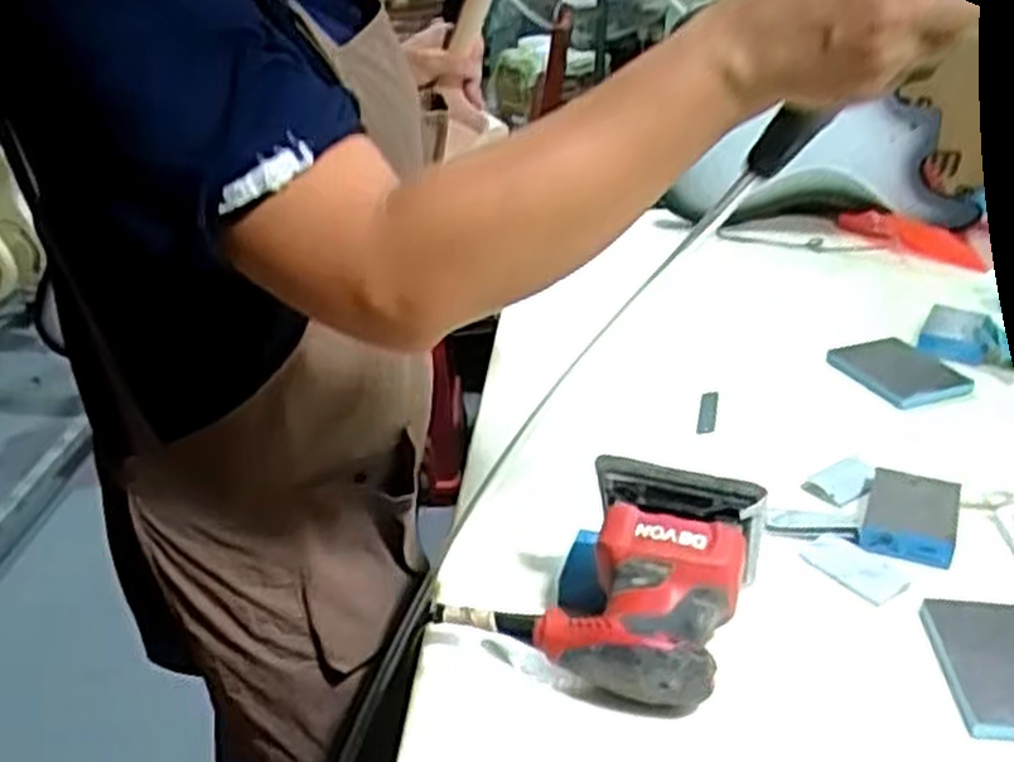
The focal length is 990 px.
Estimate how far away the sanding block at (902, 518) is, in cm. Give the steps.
Edges: (863, 512), (957, 533)
Actual size ≈ 7.7 cm
Apparent size = √((957 − 863)² + (533 − 512)²) = 96 px
Distance = focal length × actual size ÷ apparent size = 990 × 7.7 ÷ 96 = 79.4 cm
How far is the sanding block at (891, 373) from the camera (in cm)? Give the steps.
Edges: (826, 353), (973, 388)
Actual size ≈ 15.8 cm
Apparent size = √((973 − 826)² + (388 − 353)²) = 151 px
Distance = focal length × actual size ÷ apparent size = 990 × 15.8 ÷ 151 = 103.6 cm
